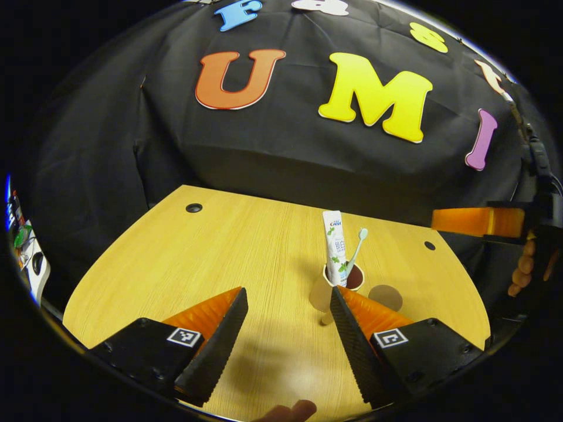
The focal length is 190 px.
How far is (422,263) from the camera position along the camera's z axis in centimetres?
42.0

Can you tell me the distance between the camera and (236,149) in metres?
0.559

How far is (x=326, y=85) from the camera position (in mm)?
442

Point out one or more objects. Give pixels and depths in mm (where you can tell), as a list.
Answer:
- coaster [385, 297]: 314 mm
- wooden desktop [248, 246]: 428 mm
- toothpaste [334, 240]: 273 mm
- cup [343, 282]

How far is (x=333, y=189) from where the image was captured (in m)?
0.601

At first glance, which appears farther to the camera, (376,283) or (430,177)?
(430,177)

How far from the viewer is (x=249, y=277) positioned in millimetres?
346

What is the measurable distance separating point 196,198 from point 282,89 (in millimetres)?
477

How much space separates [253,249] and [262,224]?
109 millimetres

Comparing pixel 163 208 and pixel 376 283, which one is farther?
pixel 163 208

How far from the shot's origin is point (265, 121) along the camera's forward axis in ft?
1.685

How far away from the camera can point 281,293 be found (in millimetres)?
323

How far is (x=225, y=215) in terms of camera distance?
51.8 cm

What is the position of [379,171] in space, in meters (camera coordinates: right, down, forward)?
(0.319, -0.150, 0.541)

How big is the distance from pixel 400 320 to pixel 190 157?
69.0 cm

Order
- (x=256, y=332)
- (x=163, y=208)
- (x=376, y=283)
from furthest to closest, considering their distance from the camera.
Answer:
1. (x=163, y=208)
2. (x=376, y=283)
3. (x=256, y=332)

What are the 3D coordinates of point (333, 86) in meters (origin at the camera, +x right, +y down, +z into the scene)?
(0.150, -0.433, 0.435)

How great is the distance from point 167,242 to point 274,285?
0.884 ft
